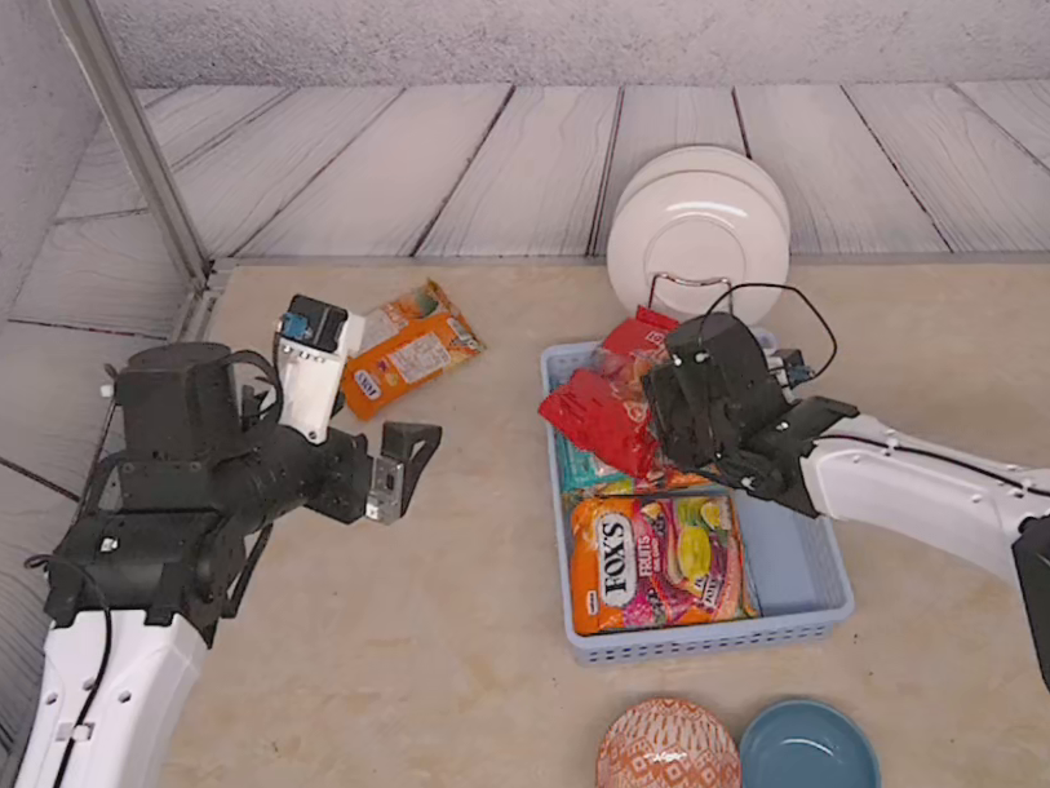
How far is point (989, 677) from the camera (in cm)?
89.5
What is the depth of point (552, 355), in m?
1.032
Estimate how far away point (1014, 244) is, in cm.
126.9
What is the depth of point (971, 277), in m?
1.222
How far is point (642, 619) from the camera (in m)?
0.860
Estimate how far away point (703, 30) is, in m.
1.022
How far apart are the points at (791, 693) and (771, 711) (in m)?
0.064
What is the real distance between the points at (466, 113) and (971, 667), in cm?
77.0
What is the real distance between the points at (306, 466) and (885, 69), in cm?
75.2
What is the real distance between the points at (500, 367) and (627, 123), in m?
0.317
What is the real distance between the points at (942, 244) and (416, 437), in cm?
84.9
